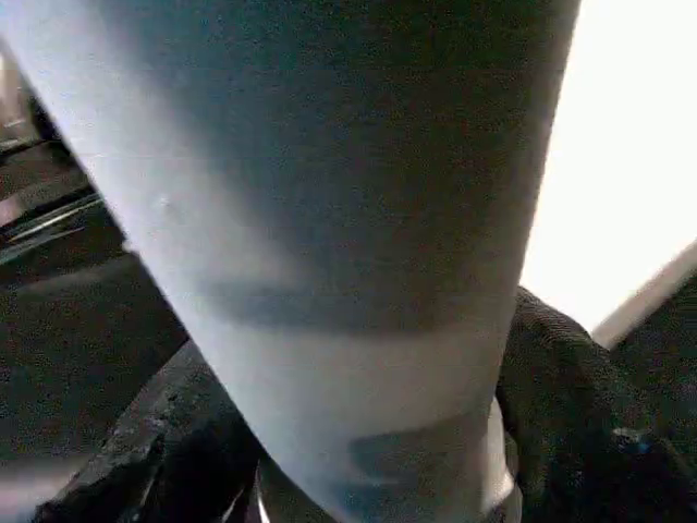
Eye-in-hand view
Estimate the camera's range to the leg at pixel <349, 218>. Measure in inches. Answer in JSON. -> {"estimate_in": 1.7}
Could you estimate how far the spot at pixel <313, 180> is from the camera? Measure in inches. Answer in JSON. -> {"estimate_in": 1.6}
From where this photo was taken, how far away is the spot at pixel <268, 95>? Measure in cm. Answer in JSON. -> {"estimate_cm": 3.7}
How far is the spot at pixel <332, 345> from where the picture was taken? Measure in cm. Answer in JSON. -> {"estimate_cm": 5.5}
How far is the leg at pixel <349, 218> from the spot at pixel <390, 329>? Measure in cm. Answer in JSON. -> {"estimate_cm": 1.6}
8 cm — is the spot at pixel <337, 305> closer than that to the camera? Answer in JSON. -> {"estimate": true}
